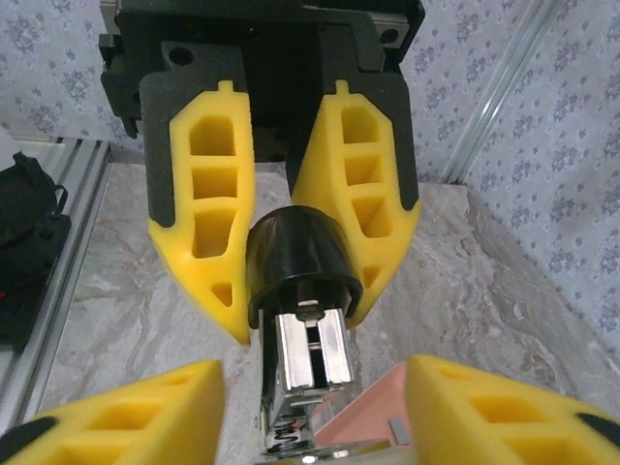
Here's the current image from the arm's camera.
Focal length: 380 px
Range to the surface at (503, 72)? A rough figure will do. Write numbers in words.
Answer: Seven hundred twenty-six millimetres.
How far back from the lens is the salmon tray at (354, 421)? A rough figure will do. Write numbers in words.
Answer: Three hundred eighty-six millimetres.
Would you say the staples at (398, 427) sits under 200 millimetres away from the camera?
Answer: No.
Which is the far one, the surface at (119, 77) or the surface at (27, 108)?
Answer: The surface at (27, 108).
